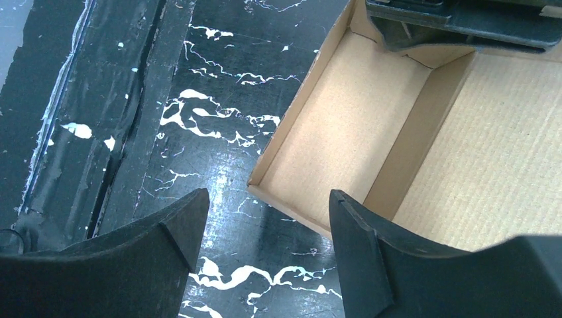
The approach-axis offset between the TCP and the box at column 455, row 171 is thirty-six millimetres.
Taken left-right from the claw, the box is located one hundred twenty-seven millimetres right.
